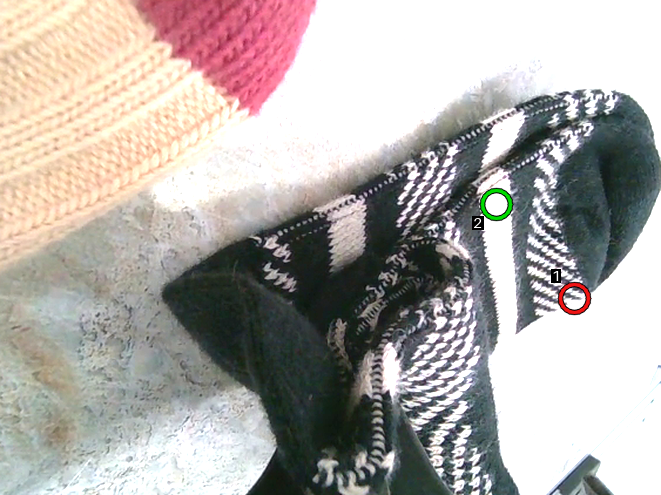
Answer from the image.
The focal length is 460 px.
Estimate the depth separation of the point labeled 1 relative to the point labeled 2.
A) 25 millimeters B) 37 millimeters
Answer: B) 37 millimeters
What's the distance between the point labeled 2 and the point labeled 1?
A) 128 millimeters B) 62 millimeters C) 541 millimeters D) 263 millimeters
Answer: B) 62 millimeters
